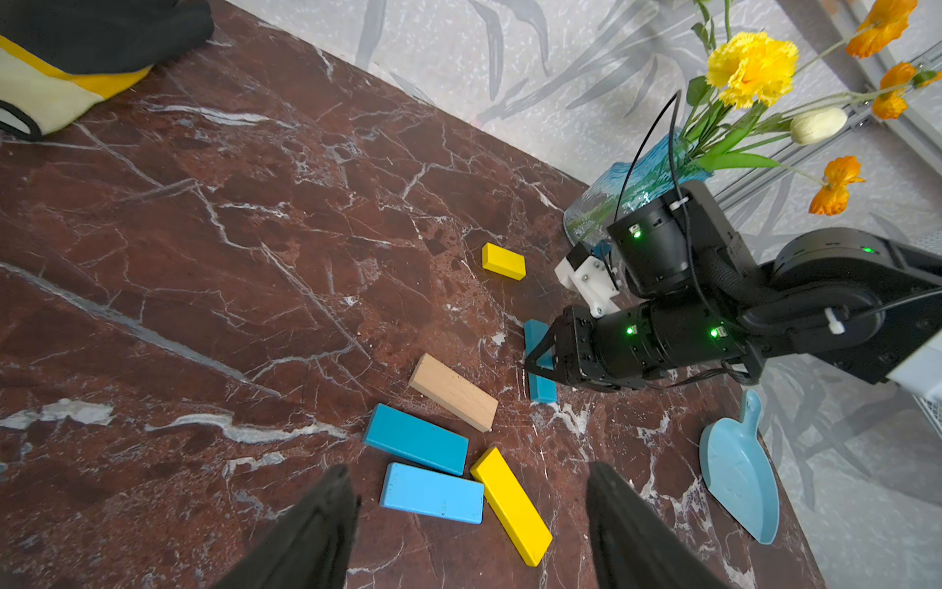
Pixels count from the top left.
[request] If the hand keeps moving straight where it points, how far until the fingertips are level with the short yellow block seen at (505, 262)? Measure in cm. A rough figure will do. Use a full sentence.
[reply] Counting only the direction the gripper points, the short yellow block seen at (505, 262) is ahead of the jaw tips by 34 centimeters.
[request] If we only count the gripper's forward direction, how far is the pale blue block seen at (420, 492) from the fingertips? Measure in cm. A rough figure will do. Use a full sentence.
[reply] In the gripper's forward direction, the gap from the tips to the pale blue block seen at (420, 492) measures 11 centimeters.
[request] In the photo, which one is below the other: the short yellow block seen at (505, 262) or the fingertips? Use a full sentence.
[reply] In the photo, the fingertips are below the short yellow block seen at (505, 262).
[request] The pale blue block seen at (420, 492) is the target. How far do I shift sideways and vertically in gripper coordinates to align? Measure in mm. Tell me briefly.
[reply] Move 39 millimeters to the left and 166 millimeters down.
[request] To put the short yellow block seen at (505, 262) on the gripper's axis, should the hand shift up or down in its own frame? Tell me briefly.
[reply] Go down.
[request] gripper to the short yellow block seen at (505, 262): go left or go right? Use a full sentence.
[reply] With respect to the fingers, the short yellow block seen at (505, 262) is located on the right.
